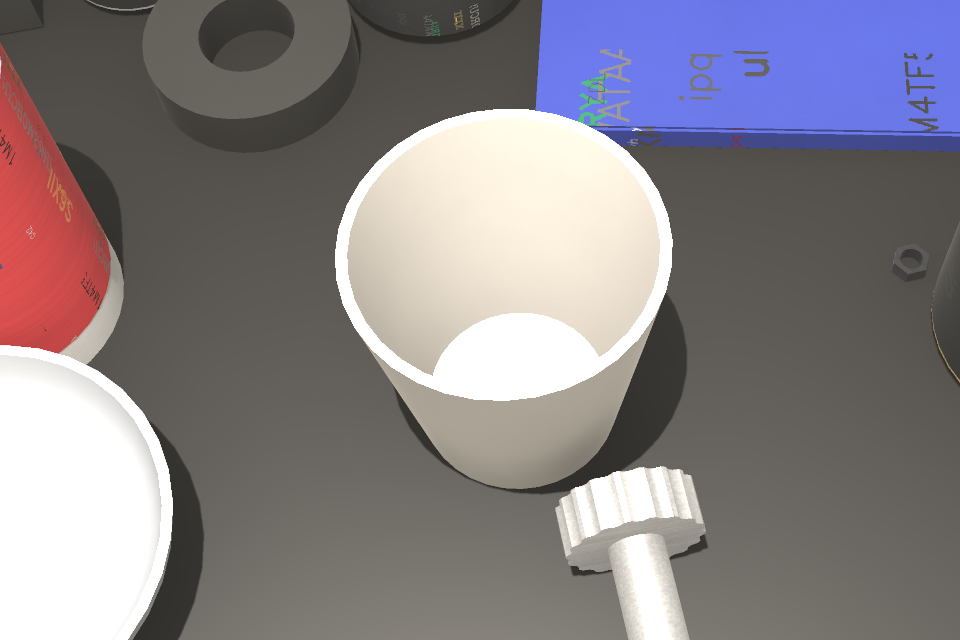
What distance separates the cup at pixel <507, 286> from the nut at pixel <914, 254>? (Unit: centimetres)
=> approx 12.5 centimetres
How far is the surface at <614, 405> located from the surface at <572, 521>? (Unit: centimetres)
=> Around 3.3 centimetres.
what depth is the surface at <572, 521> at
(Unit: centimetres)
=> Approximately 40.8 centimetres.
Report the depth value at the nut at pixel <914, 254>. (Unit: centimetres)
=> About 46.8 centimetres.
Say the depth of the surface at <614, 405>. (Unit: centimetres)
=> That's 40.9 centimetres.
